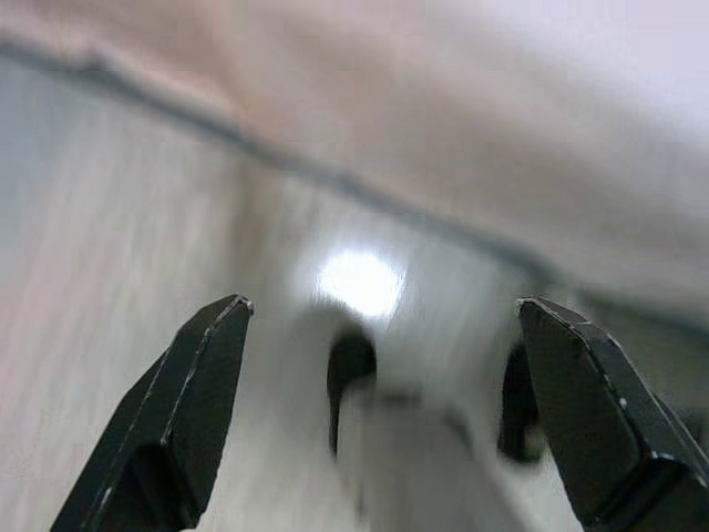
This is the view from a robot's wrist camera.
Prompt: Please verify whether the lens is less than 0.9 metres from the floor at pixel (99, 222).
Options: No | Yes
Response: Yes

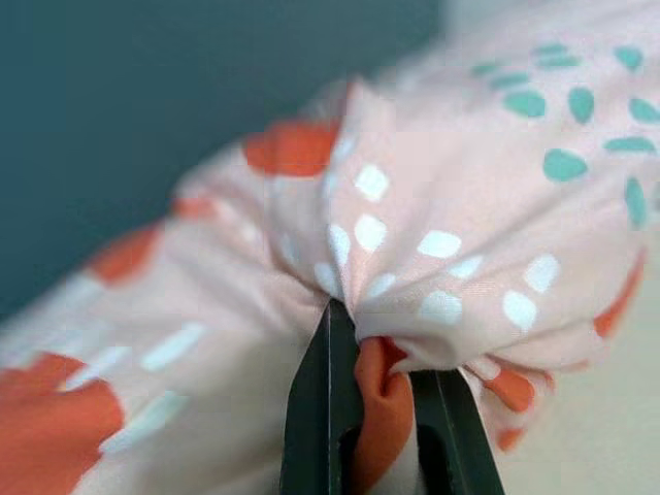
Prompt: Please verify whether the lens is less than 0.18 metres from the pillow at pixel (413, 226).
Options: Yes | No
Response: Yes

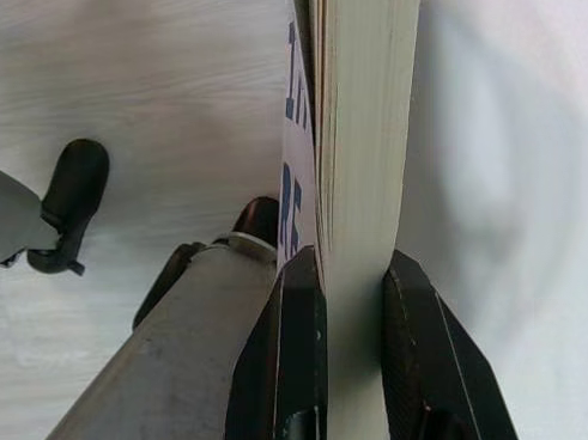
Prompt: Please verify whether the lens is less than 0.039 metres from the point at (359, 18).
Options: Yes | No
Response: No

